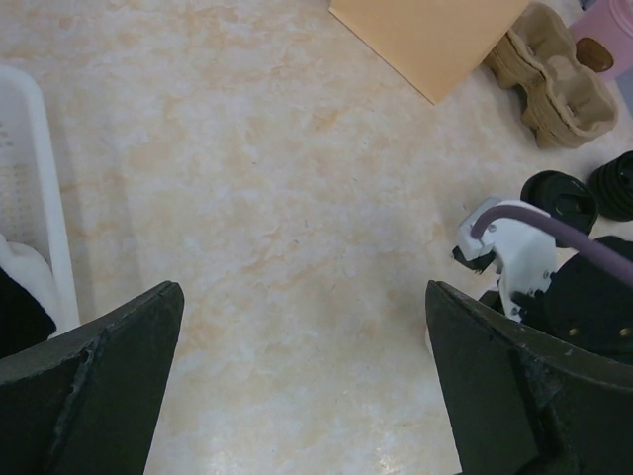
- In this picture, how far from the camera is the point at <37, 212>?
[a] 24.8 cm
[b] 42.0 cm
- b
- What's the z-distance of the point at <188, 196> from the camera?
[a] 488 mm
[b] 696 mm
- a
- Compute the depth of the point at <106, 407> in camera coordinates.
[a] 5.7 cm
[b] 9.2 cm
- b
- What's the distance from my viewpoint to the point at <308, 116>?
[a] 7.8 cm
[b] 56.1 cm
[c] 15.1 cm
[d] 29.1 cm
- b
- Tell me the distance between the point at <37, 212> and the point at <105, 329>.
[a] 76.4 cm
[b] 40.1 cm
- b
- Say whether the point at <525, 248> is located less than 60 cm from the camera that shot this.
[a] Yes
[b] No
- a
